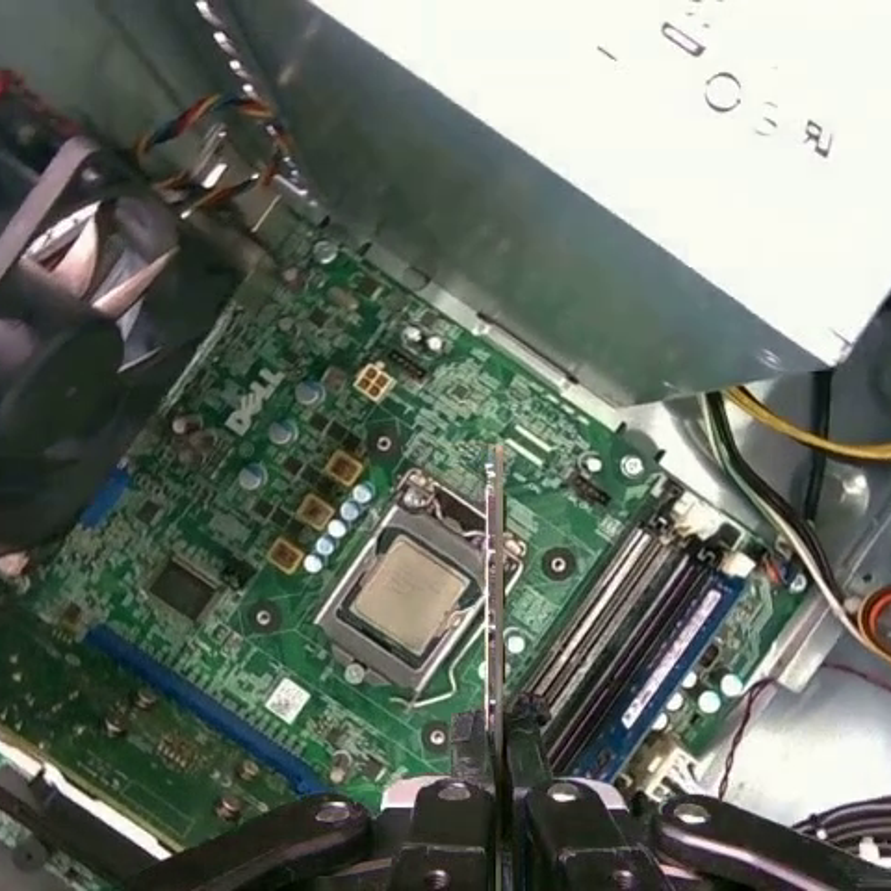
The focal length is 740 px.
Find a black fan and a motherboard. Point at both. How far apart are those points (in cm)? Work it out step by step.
Black fan: at (52, 307), depth ≈ 15.0 cm
Motherboard: at (247, 635), depth ≈ 26.2 cm
Offset in the image plane ≈ 9.5 cm
Depth offset = 26.2 - 15.0 = 11.2 cm
Straight-line distance = √(offset in the image plane² + depth offset²) = √(9.5² + 11.2²) = 14.7 cm
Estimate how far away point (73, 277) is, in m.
0.157
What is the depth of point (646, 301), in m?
0.148
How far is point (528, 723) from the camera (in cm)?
14.2
